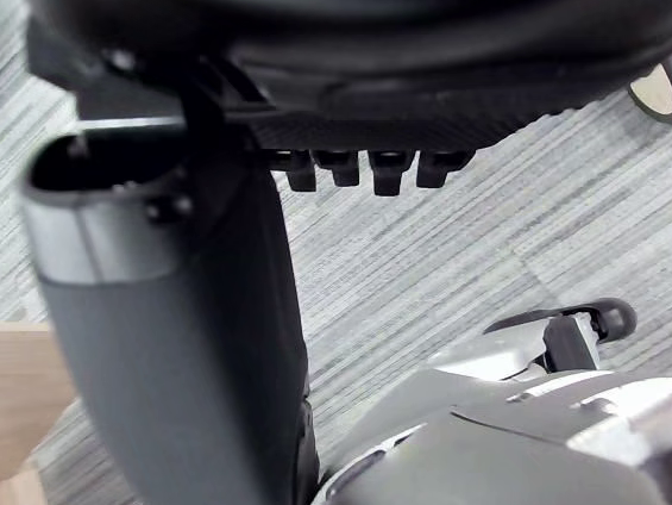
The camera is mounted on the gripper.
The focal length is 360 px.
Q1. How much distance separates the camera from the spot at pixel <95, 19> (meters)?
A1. ~0.043 meters

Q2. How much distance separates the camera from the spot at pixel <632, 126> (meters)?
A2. ~0.516 meters

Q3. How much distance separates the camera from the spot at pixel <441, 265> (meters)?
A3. ~0.586 meters

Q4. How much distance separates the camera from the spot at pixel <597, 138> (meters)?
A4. ~0.530 meters

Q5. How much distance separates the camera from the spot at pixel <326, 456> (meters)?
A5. ~0.100 meters

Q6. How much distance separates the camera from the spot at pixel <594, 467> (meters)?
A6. ~0.071 meters

